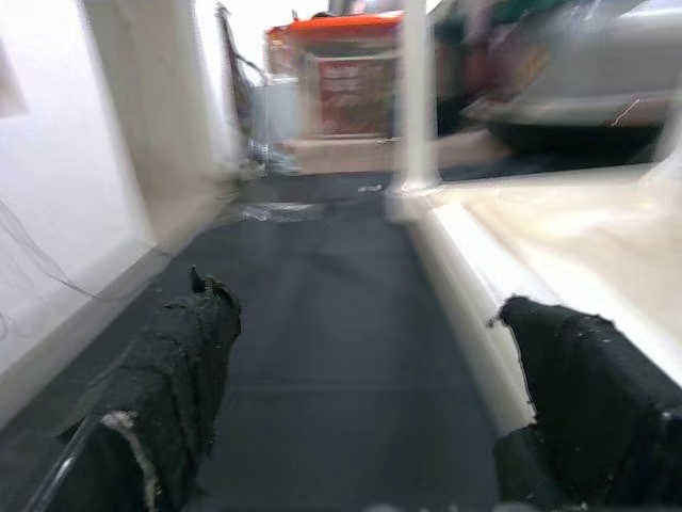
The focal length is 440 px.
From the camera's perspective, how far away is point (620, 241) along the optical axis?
377mm

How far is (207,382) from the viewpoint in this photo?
78 millimetres

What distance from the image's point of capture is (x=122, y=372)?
0.210 ft

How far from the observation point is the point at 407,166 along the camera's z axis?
60.9 centimetres

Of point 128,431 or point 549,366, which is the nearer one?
point 128,431

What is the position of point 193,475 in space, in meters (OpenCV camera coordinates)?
(-0.026, 0.037, 0.073)

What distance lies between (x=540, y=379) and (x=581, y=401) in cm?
1.2

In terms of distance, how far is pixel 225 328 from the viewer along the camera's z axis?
90mm

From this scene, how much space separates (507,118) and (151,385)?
33.71 inches

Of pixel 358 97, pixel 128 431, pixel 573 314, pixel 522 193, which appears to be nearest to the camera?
pixel 128 431

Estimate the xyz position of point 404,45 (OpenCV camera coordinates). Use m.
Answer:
(0.075, -0.273, 0.562)

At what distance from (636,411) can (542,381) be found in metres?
0.023

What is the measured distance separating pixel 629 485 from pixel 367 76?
1.090m

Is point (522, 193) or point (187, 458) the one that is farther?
point (522, 193)

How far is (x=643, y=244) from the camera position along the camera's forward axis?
1.202 ft

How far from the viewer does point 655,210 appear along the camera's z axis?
425mm

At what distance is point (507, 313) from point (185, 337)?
0.229 ft

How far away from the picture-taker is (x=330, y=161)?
1.122m

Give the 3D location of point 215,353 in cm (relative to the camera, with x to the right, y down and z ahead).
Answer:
(-2.5, 1.8, 8.3)

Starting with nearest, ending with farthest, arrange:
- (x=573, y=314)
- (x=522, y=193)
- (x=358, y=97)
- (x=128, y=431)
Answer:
(x=128, y=431) → (x=573, y=314) → (x=522, y=193) → (x=358, y=97)

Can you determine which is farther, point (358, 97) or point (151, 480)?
point (358, 97)

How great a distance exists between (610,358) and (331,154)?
1085 millimetres

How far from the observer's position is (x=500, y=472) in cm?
9.0
